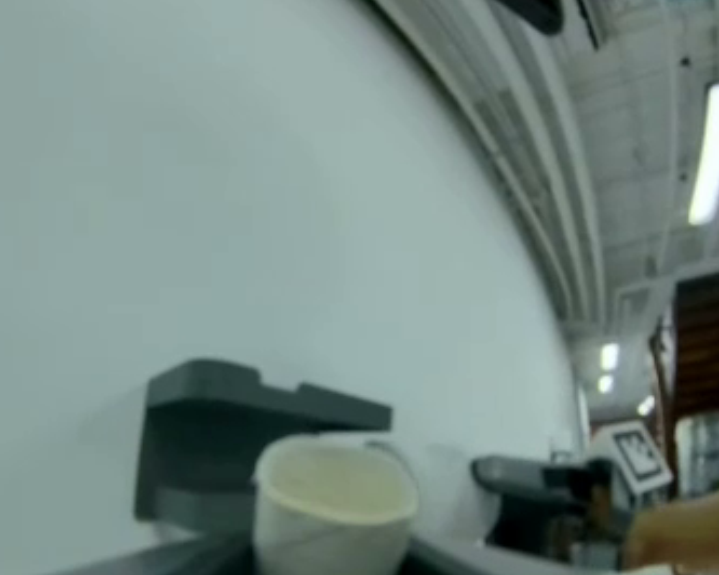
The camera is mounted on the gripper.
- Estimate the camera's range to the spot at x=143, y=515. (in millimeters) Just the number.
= 147
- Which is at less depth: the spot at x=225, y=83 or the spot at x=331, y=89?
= spot at x=225, y=83
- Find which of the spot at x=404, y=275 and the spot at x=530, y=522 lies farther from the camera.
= spot at x=404, y=275
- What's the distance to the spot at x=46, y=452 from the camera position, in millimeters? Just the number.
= 122
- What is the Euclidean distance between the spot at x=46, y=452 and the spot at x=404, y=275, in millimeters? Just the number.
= 515
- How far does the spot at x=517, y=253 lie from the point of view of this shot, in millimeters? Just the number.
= 1786
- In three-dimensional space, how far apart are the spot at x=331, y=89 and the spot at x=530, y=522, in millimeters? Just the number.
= 696
